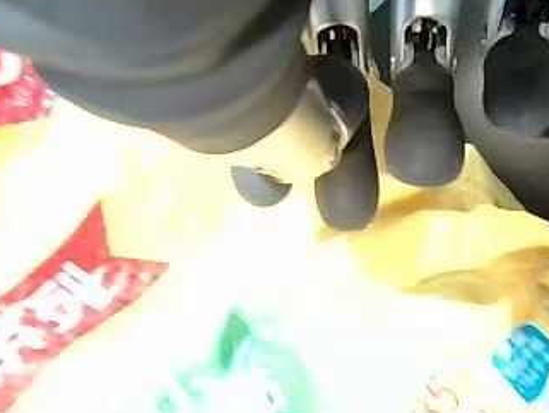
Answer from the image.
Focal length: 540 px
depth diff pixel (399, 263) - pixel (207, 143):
4.9cm
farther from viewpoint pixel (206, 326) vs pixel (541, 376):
pixel (206, 326)
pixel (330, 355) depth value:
13.4cm
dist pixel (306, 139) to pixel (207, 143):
2.0cm
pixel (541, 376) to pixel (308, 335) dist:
5.4cm
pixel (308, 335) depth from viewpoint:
13.5cm
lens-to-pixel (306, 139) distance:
9.3cm
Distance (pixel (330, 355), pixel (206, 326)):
3.3cm
